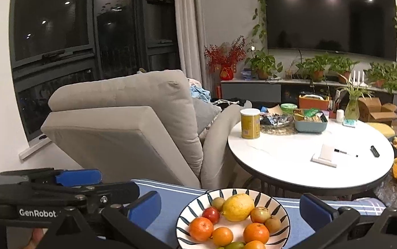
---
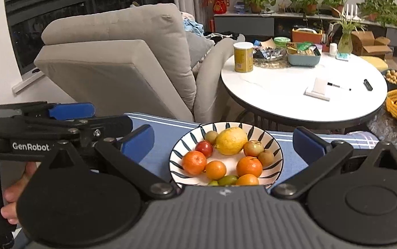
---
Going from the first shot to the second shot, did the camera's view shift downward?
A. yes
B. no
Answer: A.
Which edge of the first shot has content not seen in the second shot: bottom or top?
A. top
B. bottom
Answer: A.
